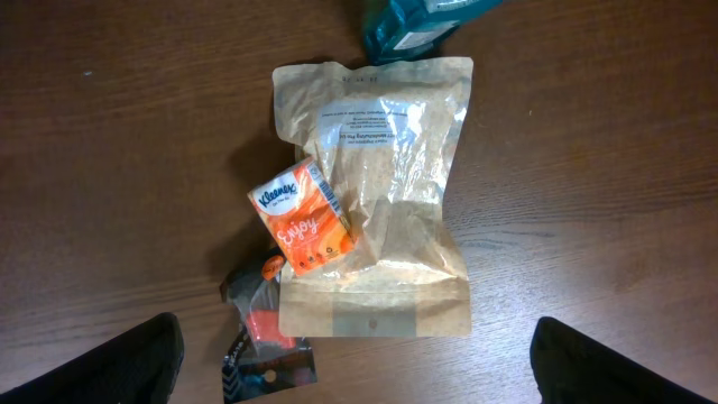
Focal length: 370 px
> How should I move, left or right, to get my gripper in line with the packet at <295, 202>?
left
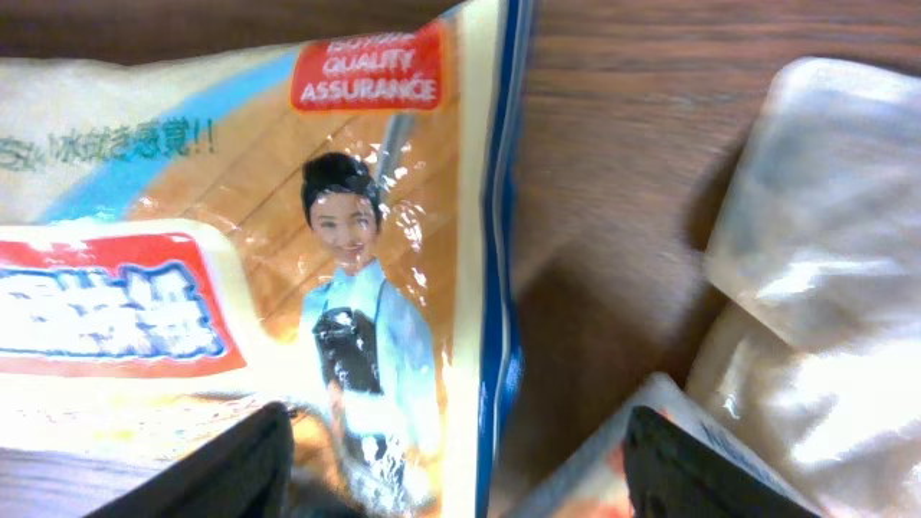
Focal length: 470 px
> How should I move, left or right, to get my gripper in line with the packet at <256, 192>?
left
